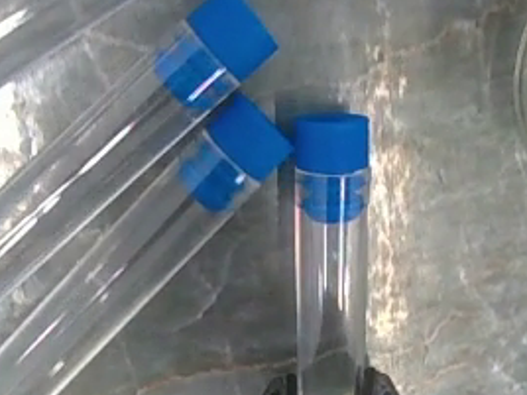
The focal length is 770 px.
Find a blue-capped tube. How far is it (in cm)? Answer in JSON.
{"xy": [331, 142], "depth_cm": 12.4}
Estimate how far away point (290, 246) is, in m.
0.141
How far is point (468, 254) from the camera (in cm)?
14.9
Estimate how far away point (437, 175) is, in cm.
14.2
